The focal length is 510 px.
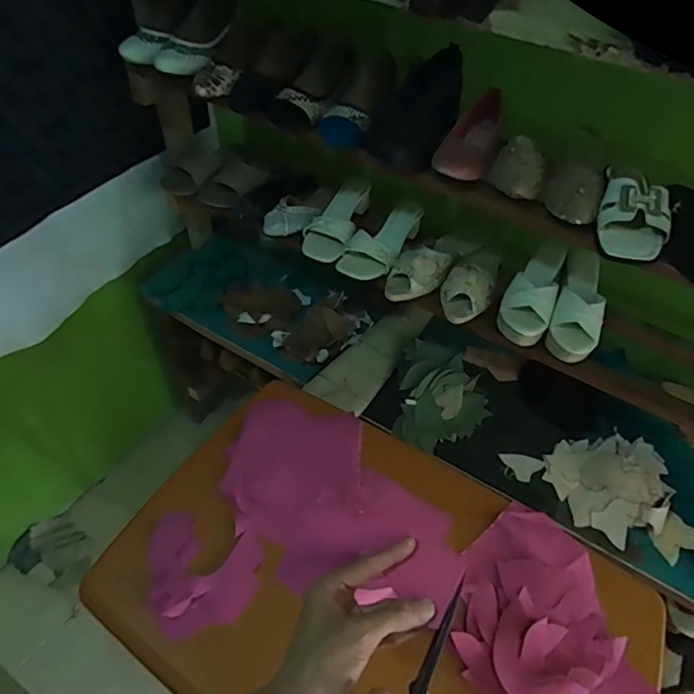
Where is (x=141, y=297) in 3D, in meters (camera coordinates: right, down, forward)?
(-0.485, -0.116, 1.208)

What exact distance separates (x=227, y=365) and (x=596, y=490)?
897 millimetres

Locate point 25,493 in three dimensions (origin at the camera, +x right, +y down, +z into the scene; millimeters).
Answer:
(-805, 368, 1279)

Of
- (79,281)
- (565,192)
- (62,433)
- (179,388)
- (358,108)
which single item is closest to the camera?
(565,192)

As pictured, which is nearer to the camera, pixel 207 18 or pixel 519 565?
pixel 519 565

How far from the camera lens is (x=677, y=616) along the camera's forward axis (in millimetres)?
990

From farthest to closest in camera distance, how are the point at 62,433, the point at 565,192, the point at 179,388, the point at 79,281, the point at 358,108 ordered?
the point at 179,388 → the point at 62,433 → the point at 79,281 → the point at 358,108 → the point at 565,192

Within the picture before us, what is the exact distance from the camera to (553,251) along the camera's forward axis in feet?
2.980

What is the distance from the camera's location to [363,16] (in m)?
1.013

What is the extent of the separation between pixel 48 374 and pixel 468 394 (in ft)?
3.054

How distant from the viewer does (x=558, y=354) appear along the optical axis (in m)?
0.819

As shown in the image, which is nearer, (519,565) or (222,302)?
(519,565)

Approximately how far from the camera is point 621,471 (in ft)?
3.035

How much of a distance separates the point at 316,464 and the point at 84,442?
81.6cm

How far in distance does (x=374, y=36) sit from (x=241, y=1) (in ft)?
0.878

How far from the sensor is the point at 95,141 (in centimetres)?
99.9

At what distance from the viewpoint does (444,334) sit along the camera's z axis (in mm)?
1207

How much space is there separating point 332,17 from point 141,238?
0.630m

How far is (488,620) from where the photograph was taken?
70.7 cm

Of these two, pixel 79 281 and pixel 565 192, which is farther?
pixel 79 281

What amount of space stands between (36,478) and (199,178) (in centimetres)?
85.1

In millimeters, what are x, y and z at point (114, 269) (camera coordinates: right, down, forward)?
(-538, -179, 1180)

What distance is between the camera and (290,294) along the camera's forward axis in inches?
48.50
